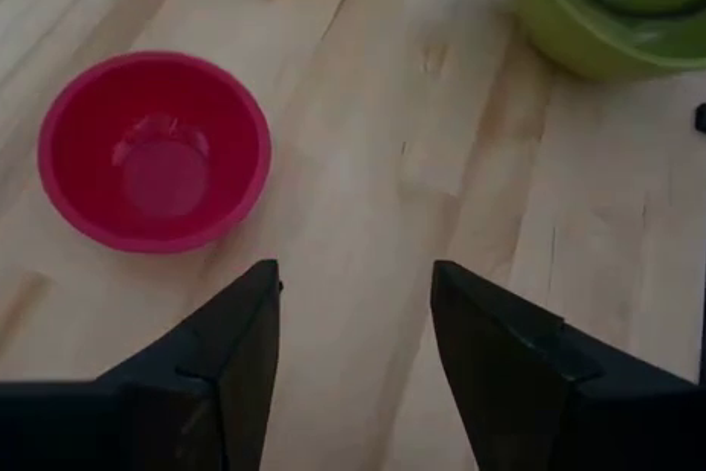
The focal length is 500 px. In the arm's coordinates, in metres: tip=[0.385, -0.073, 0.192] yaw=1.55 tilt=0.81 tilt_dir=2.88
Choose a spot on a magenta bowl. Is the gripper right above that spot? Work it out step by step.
Magenta bowl: pixel (156, 151)
Where the gripper would land: (257, 373)
Error right in the picture ≈ -0.070 m
Error up in the picture ≈ 0.125 m
Picture right, in the arm's axes = (cos(yaw), sin(yaw)) = (cos(1.55), sin(1.55)) = (0.021, 1.000)
Picture up, in the arm's axes = (-sin(yaw), cos(yaw)) = (-1.000, 0.021)
Move = error right × picture right + error up × picture up = -0.070 × (0.021, 1.000) + 0.125 × (-1.000, 0.021) = (-0.126, -0.067) m
New position = tip + move = (0.385, -0.073) + (-0.126, -0.067) = (0.259, -0.140) m
Distance to move = √((-0.126)² + (-0.067)²) = 0.143 m
Lined up (within 0.02 m)? 0.143 ≥ 0.02, so no
